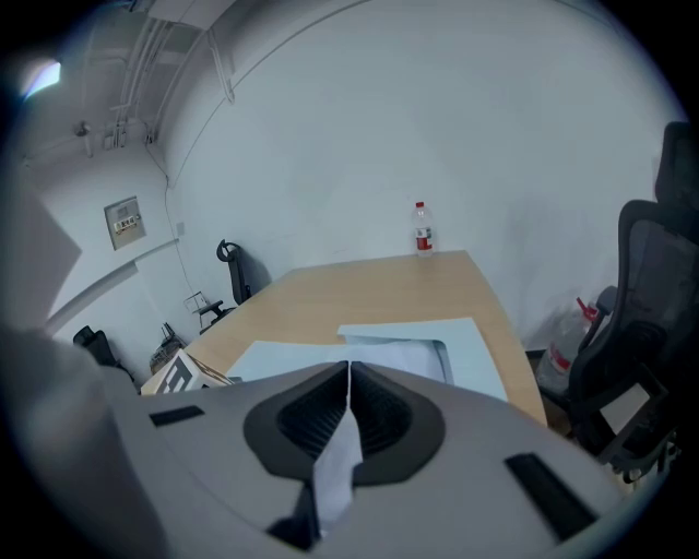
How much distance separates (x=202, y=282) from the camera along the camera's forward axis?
1647mm

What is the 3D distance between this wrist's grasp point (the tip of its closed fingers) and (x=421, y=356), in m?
0.20

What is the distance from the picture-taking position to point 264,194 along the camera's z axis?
2.828 ft

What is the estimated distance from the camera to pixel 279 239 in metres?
0.98

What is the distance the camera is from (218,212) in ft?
3.51

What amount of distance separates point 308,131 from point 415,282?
831 mm

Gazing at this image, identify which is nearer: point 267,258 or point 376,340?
point 376,340

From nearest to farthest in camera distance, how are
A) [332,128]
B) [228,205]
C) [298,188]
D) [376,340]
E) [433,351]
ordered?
[433,351], [376,340], [332,128], [298,188], [228,205]

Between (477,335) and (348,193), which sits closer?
(477,335)

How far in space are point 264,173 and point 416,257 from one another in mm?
952

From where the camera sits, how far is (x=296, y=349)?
14.69 inches

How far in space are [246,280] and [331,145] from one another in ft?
4.07

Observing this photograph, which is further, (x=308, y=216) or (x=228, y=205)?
(x=228, y=205)

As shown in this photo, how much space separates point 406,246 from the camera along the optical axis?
743 mm

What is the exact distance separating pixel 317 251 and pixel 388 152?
620 mm

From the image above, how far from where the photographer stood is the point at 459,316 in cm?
34.1

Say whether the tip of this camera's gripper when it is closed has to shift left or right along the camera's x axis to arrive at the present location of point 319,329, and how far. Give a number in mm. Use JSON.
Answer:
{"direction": "left", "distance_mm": 83}

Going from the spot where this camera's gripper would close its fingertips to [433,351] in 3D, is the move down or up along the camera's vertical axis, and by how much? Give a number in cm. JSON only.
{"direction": "down", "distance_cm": 6.7}

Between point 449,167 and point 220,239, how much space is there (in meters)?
1.70

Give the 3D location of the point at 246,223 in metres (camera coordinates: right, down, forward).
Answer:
(-0.754, -0.397, 1.018)

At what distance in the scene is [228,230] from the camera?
112.0cm

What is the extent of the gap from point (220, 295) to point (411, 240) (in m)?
2.00

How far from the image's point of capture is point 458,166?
1.652ft

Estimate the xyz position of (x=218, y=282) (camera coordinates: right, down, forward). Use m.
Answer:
(-1.416, 0.034, 1.466)

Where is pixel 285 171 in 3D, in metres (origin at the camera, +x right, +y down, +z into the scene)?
(-0.357, -0.573, 0.752)

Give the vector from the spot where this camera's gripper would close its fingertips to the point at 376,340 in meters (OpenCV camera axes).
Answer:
(0.050, 0.057, 0.178)

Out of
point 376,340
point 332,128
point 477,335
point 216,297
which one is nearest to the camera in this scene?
point 477,335
